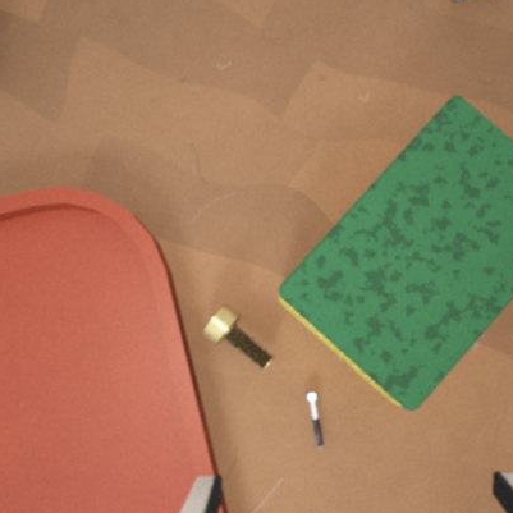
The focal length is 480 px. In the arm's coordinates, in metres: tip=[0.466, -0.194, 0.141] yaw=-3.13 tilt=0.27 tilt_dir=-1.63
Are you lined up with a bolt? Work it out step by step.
Bolt: at (315, 416)
Spot straight below the gripper: (332, 438)
Offset right in the image ≈ -0.007 m
Offset up in the image ≈ 0.009 m
Image right, in the arm's axes = (cos(yaw), sin(yaw)) = (cos(-3.13), sin(-3.13)) = (-1.000, -0.012)
Image up, in the arm's axes = (-sin(yaw), cos(yaw)) = (0.012, -1.000)
Move = offset right × image right + offset up × image up = -0.007 × (-1.000, -0.012) + 0.009 × (0.012, -1.000) = (0.007, -0.009) m
Target = tip + move = (0.466, -0.194) + (0.007, -0.009) = (0.473, -0.203) m
Distance to move = √(0.007² + (-0.009)²) = 0.011 m
Lined up (within 0.02 m)? 0.011 < 0.02, so yes
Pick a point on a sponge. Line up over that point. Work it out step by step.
Sponge: at (431, 253)
Spot straight below the gripper: (332, 438)
Offset right in the image ≈ 0.032 m
Offset up in the image ≈ 0.067 m
Image right, in the arm's axes = (cos(yaw), sin(yaw)) = (cos(-3.13), sin(-3.13)) = (-1.000, -0.012)
Image up, in the arm's axes = (-sin(yaw), cos(yaw)) = (0.012, -1.000)
Move = offset right × image right + offset up × image up = 0.032 × (-1.000, -0.012) + 0.067 × (0.012, -1.000) = (-0.031, -0.067) m
Target = tip + move = (0.466, -0.194) + (-0.031, -0.067) = (0.435, -0.261) m
Distance to move = √((-0.031)² + (-0.067)²) = 0.074 m
Lined up before moving (within 0.02 m)? 0.074 ≥ 0.02, so no
